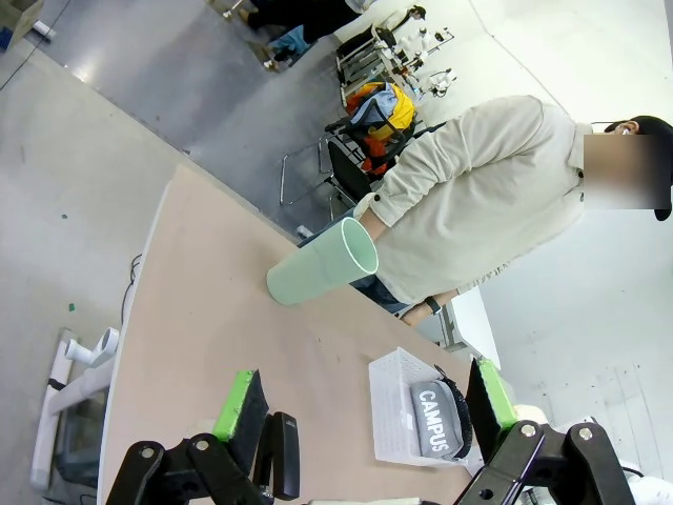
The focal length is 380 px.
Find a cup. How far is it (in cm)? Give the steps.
Pixel: (320, 273)
Edges: (267, 283), (372, 241)
Apparent size = sqrt((372 - 267)^2 + (283 - 241)^2) = 113 px
Physical size ≈ 17.2 cm
Distance = focal length * physical size / apparent size = 380 * 17.2 / 113 = 57.8 cm
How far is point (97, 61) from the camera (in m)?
1.51
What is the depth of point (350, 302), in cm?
77.0
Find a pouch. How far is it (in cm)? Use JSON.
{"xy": [441, 422], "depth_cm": 77.6}
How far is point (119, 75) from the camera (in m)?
1.62
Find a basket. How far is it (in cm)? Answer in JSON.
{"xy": [391, 396], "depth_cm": 65.0}
